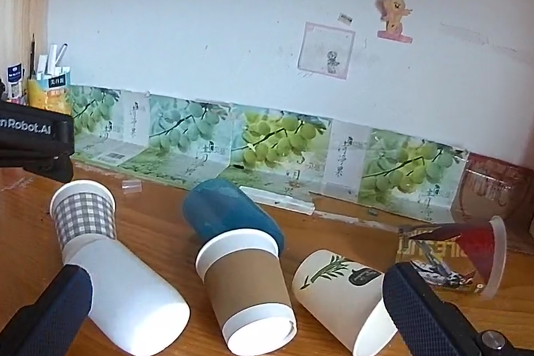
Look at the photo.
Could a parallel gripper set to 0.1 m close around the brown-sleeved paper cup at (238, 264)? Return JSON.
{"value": true}

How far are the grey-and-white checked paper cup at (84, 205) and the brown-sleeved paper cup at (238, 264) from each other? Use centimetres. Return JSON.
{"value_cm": 15.6}

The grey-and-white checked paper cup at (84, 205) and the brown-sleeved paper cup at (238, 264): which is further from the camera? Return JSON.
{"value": "grey-and-white checked paper cup"}

